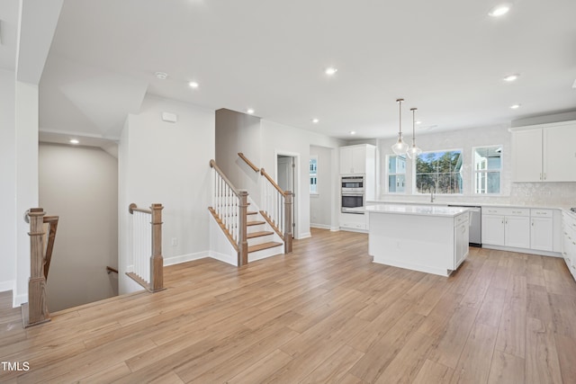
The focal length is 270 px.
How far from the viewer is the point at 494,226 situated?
552 cm

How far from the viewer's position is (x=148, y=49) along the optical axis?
2.82m

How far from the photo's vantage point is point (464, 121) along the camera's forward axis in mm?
5879

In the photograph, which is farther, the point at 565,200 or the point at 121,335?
the point at 565,200

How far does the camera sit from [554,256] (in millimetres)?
4992

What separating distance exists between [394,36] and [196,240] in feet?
13.7

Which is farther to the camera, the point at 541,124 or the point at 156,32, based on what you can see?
the point at 541,124

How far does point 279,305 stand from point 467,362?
1697 millimetres

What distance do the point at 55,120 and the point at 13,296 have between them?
2233 mm

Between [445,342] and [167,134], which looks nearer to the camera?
[445,342]

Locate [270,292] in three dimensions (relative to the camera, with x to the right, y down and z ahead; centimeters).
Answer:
(-21, 122, 326)

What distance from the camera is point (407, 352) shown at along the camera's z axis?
6.86 feet

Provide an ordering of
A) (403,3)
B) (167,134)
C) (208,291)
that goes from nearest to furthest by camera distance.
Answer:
(403,3)
(208,291)
(167,134)

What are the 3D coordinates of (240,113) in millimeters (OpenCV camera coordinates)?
(-1050, -1741, 5988)

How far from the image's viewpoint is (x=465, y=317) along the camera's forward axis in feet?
8.73

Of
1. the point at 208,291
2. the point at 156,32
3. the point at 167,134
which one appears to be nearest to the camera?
the point at 156,32

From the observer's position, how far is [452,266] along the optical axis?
3.82 metres

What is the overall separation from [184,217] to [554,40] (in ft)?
17.0

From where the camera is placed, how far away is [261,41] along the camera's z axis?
8.88 feet

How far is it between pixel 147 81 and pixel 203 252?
2.89 meters

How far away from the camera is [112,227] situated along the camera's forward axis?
17.3 feet

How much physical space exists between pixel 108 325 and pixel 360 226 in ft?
20.3

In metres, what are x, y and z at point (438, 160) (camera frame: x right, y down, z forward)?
(3.92, -0.82, 7.00)
